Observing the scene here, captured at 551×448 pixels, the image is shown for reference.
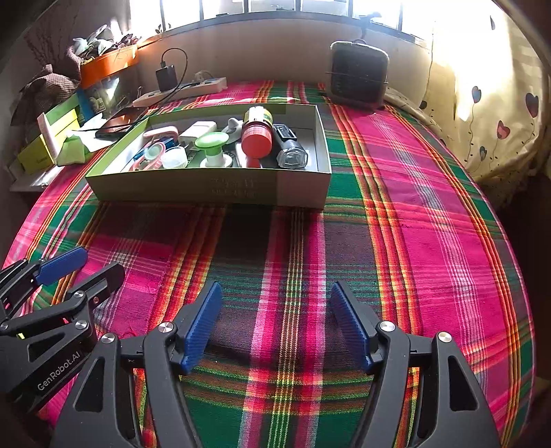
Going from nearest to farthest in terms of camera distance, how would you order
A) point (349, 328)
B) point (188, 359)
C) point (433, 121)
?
1. point (188, 359)
2. point (349, 328)
3. point (433, 121)

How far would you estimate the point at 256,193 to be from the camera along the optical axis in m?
0.158

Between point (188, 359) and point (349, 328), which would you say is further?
point (349, 328)

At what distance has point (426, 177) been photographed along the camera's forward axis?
0.660 feet

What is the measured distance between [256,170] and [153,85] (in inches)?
28.28

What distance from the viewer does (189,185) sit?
0.156m

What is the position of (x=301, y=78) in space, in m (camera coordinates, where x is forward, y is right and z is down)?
(0.474, 0.076, -0.426)

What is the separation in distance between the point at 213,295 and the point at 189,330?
0.032 m

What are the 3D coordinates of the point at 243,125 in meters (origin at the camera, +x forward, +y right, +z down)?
(0.185, -0.029, -0.102)

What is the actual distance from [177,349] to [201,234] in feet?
0.327

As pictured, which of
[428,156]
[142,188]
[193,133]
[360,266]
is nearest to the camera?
[360,266]

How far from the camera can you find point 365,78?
0.286 meters

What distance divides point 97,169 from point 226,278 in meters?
0.199

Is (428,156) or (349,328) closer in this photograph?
(349,328)

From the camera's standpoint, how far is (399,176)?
0.198 meters

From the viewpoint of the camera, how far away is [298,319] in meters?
0.114

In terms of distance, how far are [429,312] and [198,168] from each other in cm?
19.4

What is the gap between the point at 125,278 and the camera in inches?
5.03

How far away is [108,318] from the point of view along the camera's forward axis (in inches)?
4.22

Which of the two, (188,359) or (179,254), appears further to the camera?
(179,254)

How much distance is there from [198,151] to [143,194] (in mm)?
88

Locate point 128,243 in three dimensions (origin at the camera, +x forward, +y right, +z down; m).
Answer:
(0.147, -0.122, 0.010)

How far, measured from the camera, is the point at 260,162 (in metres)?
0.189
